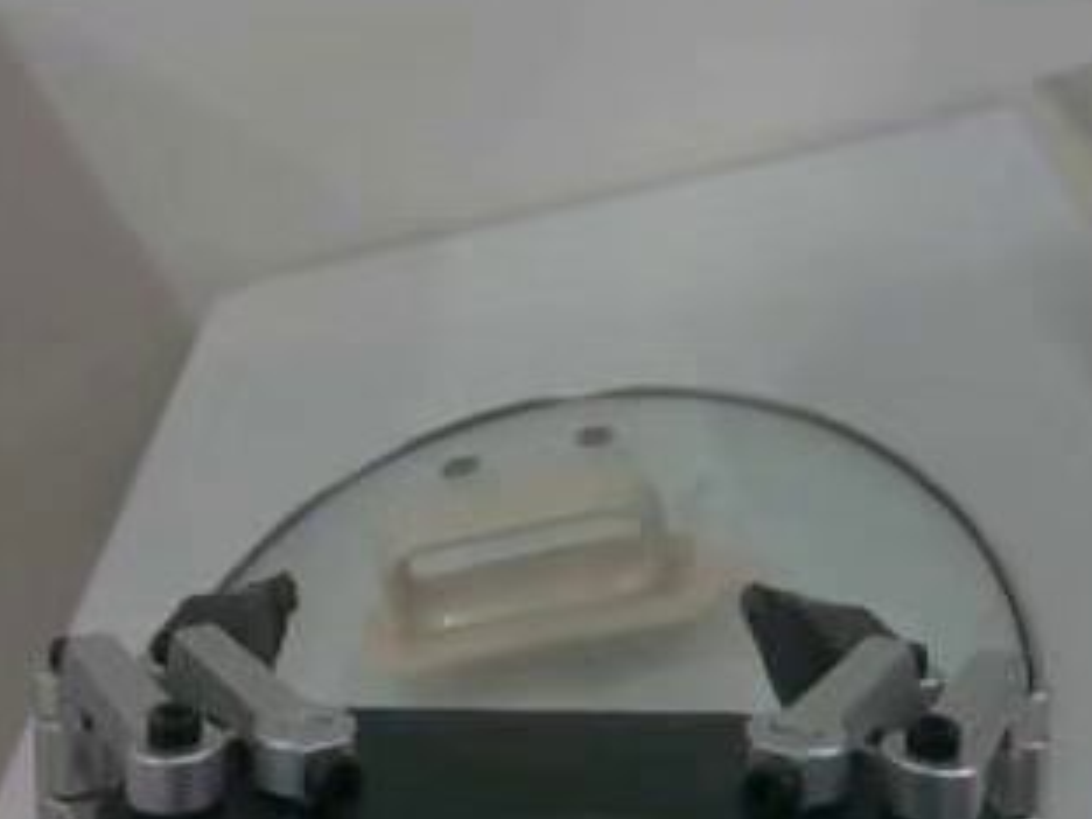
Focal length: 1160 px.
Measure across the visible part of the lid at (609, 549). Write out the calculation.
Physical size ≈ 27.2 cm
Opposite edges: (261, 543), (992, 556)
Apparent size = √((992 − 261)² + (556 − 543)²) = 731 px
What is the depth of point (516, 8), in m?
0.61
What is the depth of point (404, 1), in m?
0.61
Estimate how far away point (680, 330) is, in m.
0.52
